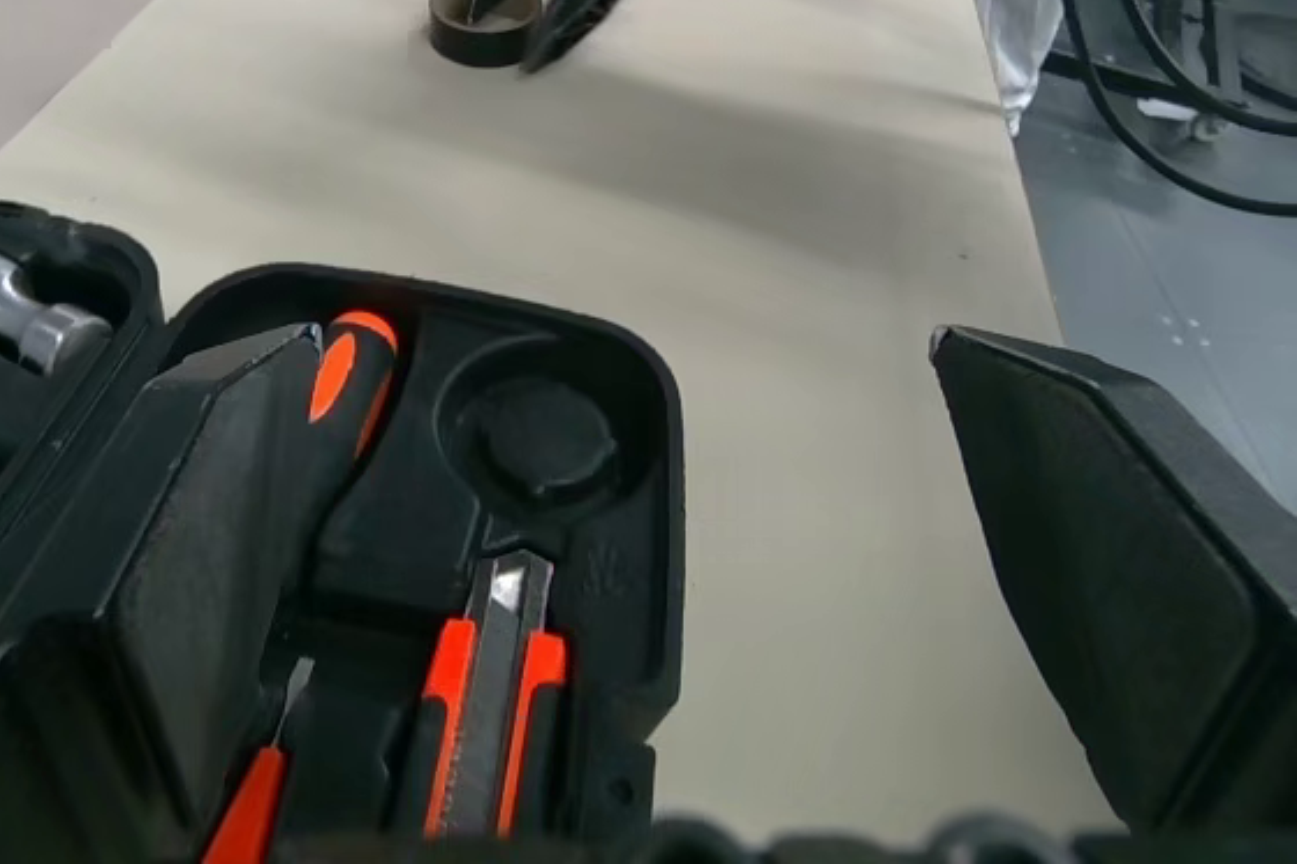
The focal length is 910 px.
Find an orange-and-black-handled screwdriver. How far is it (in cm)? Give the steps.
Location: (475, 772)
Opposite edges: (428, 685), (558, 706)
Size in the image = √((558 − 428)² + (706 − 685)²) = 132 px
True size ≈ 2.8 cm
Depth = focal length × true size ÷ size in the image = 910 × 2.8 ÷ 132 = 19.3 cm
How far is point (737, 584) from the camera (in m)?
0.234
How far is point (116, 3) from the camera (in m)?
0.414
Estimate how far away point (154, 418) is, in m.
0.072
